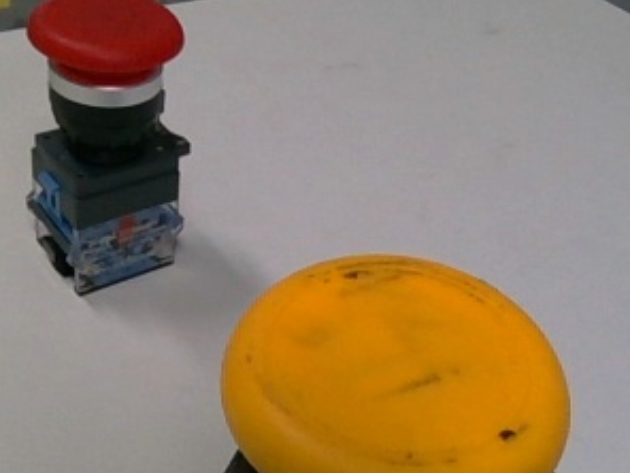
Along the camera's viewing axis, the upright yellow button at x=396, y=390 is 0.08 metres out.
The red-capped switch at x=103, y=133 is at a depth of 0.22 metres.
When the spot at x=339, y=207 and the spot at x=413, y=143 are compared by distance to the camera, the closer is the spot at x=339, y=207.
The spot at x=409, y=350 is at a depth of 0.09 metres.
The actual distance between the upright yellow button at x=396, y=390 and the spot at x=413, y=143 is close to 0.28 metres.
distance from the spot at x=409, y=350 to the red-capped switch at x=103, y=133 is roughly 0.16 metres
